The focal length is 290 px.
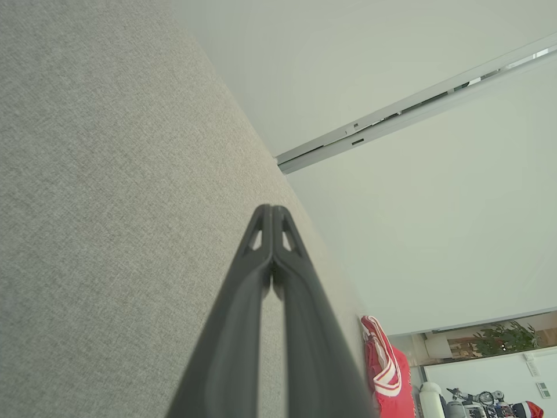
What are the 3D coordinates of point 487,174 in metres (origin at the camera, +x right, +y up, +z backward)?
(0.598, 0.099, -0.821)

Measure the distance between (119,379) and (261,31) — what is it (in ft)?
2.406

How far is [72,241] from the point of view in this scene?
157 mm

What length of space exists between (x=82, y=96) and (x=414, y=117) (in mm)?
770

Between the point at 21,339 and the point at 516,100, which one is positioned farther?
the point at 516,100

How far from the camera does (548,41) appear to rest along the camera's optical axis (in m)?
0.591

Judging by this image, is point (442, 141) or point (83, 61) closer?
point (83, 61)

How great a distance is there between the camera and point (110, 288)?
17.0cm

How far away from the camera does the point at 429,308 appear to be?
1189mm

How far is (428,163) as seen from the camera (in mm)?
827

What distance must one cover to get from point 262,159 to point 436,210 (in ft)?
2.375

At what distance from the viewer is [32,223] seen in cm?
14.2

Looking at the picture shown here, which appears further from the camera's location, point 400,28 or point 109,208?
point 400,28

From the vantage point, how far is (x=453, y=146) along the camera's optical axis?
2.572 ft

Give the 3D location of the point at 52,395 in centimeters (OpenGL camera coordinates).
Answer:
(-11.5, -9.6, -13.4)

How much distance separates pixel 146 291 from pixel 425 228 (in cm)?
97.2

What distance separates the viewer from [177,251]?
0.728 ft

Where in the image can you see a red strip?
[384,371]
